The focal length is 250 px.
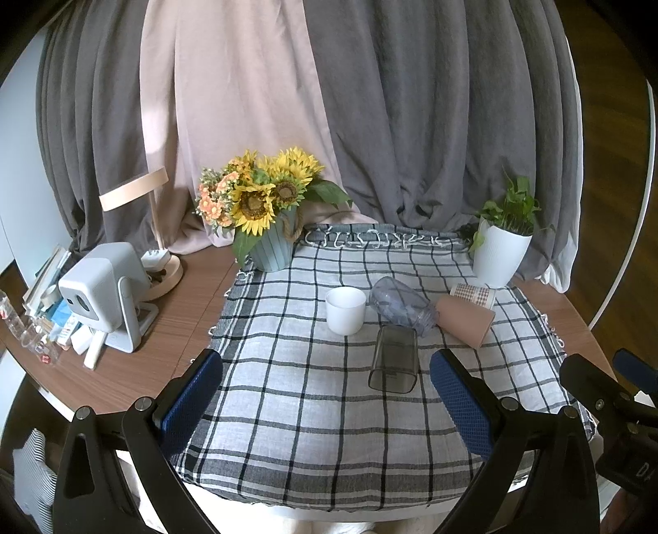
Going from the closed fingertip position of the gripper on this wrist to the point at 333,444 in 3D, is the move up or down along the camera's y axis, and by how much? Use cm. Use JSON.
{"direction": "down", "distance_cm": 18.0}

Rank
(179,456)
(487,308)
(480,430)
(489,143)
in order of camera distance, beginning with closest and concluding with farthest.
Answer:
(480,430)
(179,456)
(487,308)
(489,143)

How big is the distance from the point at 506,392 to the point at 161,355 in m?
0.62

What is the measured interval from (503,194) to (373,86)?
1.415 feet

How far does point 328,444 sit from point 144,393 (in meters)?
0.32

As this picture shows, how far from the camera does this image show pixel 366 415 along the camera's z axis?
0.31 metres

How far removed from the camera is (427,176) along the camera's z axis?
567 millimetres

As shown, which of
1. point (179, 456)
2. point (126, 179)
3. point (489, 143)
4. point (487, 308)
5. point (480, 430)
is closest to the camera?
point (480, 430)

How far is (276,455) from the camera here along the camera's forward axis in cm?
26.3

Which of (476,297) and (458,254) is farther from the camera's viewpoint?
(458,254)

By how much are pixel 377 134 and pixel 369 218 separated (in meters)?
0.26

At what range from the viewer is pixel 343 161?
0.63 metres

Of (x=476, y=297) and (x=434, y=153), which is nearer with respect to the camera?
(x=476, y=297)

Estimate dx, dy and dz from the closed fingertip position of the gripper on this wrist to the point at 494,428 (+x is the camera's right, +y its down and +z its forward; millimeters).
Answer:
(52, 11, -76)

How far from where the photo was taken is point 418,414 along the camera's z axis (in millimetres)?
305

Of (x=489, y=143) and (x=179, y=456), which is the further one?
(x=489, y=143)

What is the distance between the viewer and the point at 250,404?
32.4 centimetres

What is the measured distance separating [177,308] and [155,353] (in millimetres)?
131

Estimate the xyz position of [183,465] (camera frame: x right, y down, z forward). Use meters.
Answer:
(-0.195, 0.254, 0.232)

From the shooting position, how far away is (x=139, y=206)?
65.6cm

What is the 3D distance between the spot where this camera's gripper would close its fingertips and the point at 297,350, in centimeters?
29.4

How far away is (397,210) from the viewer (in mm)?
634

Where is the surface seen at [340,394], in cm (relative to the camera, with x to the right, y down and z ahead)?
(2.1, 16.8, 34.0)

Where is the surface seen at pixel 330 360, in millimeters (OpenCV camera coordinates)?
(7, 130, 392)

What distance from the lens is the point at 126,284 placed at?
0.36 meters

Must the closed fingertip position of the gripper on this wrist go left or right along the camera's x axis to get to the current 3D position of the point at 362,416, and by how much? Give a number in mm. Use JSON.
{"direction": "right", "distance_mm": 51}

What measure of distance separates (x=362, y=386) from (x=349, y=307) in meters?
0.13
